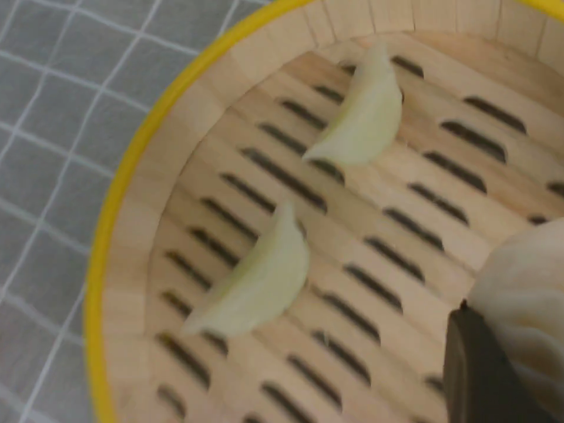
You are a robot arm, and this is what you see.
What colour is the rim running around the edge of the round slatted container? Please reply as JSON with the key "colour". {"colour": "yellow"}
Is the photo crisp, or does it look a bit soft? It looks rather soft and slightly blurry.
In this picture, how far from the camera is the dumpling at (554, 276)? I'd say 11.9 centimetres.
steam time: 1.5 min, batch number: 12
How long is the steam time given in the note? The steam time is 1.5 minutes.
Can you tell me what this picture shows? Two pale, crescent-shaped pieces that look like dumplings lie in a round, slatted steamer basket on a grey surface with a grid of lighter lines, with part of a gripper at the lower right.
